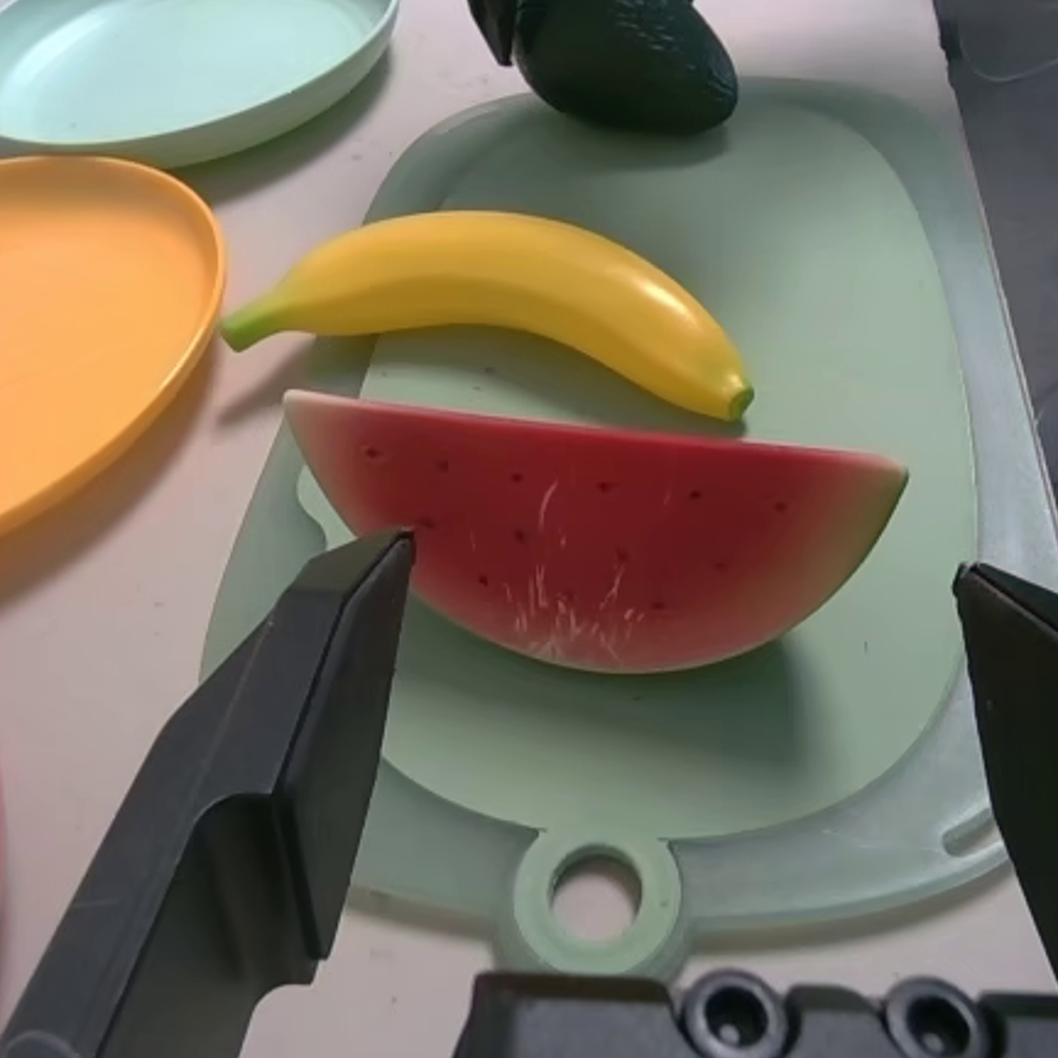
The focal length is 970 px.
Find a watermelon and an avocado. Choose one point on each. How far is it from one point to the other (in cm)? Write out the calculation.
Watermelon: pixel (586, 547), depth: about 20.0 cm
Avocado: pixel (613, 47), depth: about 35.2 cm
Gap across the image: about 18.0 cm
Depth gap = 35.2 - 20.0 = 15.2 cm
Distance = sqrt(gap across the image^2 + depth gap^2) = sqrt(18.0^2 + 15.2^2) = 23.6 cm
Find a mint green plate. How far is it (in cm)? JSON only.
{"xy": [189, 47], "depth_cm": 45.4}
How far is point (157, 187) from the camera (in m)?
0.360
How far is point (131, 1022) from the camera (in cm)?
6.4
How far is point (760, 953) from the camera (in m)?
0.191
